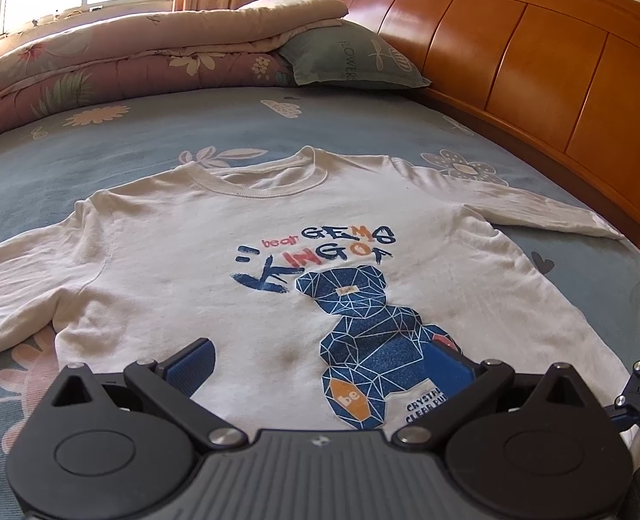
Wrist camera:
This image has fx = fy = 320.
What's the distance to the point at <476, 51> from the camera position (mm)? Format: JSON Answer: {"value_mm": 701}
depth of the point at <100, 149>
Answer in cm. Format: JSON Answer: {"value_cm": 37.3}
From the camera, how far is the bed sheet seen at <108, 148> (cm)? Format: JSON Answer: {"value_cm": 37.7}
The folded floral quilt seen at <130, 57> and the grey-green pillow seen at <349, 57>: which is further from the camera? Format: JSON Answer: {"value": "grey-green pillow"}
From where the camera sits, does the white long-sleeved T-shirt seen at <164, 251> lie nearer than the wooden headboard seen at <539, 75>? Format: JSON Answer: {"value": true}
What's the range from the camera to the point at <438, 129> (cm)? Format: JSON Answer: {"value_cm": 68.5}
